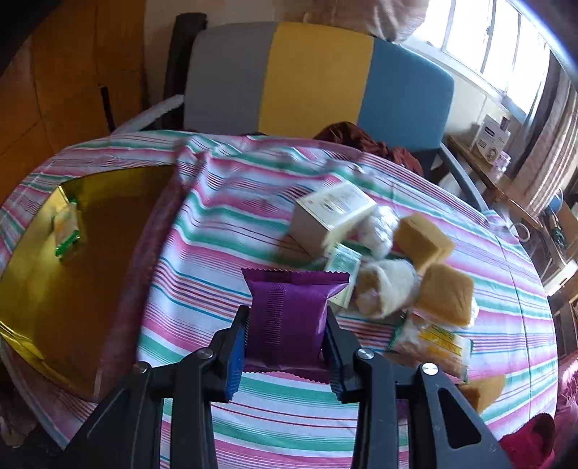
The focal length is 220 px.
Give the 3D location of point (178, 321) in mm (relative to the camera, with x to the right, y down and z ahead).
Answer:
(-97, 65, 181)

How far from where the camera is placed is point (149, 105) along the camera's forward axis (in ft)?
3.33

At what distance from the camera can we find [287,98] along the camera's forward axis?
0.70 metres

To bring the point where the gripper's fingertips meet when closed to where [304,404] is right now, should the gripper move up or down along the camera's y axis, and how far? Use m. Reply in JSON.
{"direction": "down", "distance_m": 0.091}

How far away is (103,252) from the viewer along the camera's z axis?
21.6 cm

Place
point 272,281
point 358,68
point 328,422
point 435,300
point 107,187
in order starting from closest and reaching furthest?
point 272,281 < point 328,422 < point 435,300 < point 107,187 < point 358,68

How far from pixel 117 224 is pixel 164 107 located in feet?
2.45

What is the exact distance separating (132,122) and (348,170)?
2.465 feet

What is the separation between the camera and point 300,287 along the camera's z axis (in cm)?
10.5

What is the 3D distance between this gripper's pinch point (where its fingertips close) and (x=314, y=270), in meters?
0.11

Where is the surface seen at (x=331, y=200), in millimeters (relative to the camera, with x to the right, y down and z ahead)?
(52, -57, 238)

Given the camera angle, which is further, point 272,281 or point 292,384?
point 292,384

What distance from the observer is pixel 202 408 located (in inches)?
2.02

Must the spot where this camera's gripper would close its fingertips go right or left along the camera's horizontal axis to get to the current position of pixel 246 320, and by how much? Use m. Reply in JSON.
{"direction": "left", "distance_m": 0.020}

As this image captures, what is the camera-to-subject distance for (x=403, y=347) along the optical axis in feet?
0.56

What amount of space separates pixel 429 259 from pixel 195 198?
303mm

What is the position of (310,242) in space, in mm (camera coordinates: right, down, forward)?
(28, -10, 238)

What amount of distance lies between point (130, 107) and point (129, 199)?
1175 mm

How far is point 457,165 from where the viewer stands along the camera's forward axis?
1.938 ft

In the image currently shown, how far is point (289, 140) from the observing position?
43.4 cm

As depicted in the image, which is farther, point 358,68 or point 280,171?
point 358,68

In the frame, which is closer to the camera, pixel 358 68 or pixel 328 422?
pixel 328 422

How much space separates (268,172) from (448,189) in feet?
4.30

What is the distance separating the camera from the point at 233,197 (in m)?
0.29

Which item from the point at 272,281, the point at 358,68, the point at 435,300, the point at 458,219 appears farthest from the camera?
the point at 358,68

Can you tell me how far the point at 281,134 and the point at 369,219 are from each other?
0.71 meters

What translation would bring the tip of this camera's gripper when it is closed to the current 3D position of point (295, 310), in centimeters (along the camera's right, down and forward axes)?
(0.4, -1.0, -3.2)
